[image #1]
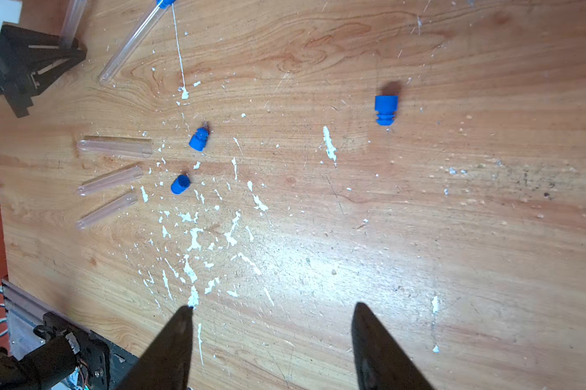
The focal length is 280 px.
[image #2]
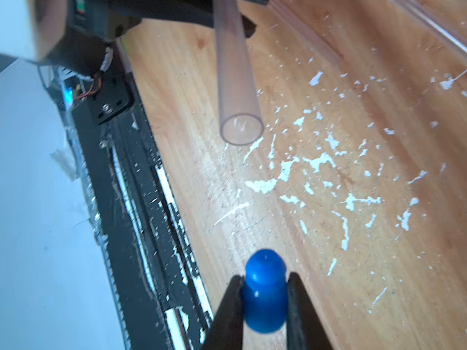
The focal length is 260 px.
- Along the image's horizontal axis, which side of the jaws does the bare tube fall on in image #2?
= right
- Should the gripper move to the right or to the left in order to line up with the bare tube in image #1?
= left
